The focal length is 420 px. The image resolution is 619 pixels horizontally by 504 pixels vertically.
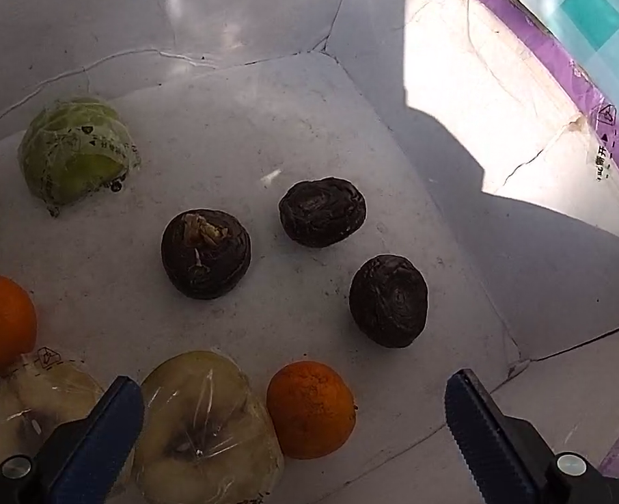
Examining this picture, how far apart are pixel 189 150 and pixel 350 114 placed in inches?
3.91

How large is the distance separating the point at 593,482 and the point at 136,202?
20.9 centimetres

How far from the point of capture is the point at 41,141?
0.530ft

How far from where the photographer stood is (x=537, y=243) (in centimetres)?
18.4

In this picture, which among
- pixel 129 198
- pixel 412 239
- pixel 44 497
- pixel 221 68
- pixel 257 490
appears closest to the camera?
pixel 44 497

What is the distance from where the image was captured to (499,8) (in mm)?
159

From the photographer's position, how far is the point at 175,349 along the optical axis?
17.2 centimetres

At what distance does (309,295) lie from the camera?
0.644 feet

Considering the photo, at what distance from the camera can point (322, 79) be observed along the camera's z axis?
0.257 meters

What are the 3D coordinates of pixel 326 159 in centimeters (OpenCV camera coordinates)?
(0.9, -5.1, 23.1)

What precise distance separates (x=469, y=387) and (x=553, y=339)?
119mm

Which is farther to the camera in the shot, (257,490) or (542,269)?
(542,269)

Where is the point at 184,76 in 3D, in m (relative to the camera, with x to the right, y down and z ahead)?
(-0.075, -0.108, 0.234)

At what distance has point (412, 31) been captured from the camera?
0.204 m

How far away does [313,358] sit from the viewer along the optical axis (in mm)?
184

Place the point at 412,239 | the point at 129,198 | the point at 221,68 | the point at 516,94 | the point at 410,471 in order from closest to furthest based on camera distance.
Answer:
the point at 410,471, the point at 516,94, the point at 129,198, the point at 412,239, the point at 221,68

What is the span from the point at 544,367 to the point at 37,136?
0.264 meters

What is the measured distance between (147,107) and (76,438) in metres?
0.197

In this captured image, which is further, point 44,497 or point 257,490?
point 257,490

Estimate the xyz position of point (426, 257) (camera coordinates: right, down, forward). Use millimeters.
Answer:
(62, 3, 218)

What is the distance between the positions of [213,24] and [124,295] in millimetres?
157

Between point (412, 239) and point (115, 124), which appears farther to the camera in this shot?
point (412, 239)

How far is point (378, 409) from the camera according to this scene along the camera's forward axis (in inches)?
7.08
